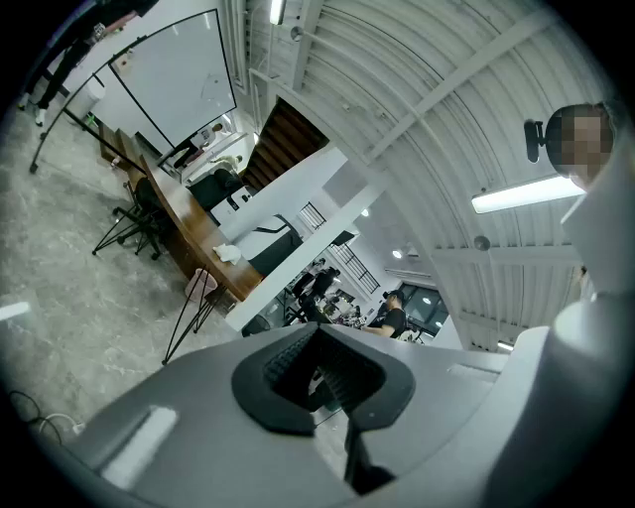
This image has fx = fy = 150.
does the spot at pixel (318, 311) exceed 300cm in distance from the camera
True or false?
false

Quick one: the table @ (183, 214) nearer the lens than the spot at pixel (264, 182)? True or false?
true

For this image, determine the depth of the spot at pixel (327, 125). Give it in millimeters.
1769mm

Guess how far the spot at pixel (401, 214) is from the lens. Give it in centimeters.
207.5cm

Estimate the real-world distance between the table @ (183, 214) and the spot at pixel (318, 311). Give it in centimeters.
134.1cm

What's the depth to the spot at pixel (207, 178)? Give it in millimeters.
1357mm

